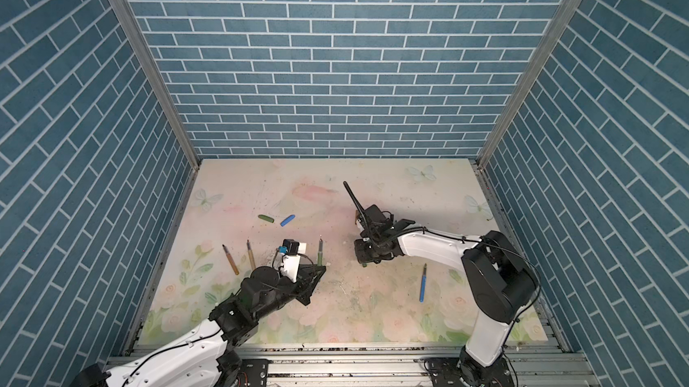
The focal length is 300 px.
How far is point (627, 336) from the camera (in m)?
0.670
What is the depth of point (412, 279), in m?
0.920
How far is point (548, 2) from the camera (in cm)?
82.3
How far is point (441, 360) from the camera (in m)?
0.770
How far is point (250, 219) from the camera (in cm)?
106.9
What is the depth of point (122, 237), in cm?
82.9
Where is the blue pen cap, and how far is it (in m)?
(289, 219), 1.051 m
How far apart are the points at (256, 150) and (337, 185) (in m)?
0.365
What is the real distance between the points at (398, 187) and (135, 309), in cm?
95.9
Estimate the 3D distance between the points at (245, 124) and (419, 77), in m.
0.640
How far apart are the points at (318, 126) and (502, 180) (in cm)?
73.1
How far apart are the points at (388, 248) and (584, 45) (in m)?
0.739
